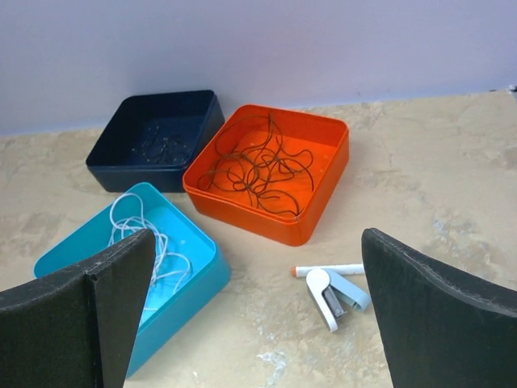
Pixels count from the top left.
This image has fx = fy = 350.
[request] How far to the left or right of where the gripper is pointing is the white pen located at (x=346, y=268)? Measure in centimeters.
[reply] right: 10.1
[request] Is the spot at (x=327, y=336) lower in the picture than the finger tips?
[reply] yes
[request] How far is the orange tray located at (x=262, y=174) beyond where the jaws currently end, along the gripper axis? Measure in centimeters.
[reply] 28.3
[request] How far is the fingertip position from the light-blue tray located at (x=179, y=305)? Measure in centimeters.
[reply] 27.3
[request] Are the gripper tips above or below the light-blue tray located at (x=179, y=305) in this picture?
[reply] above
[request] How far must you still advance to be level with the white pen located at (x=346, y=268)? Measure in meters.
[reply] 0.110
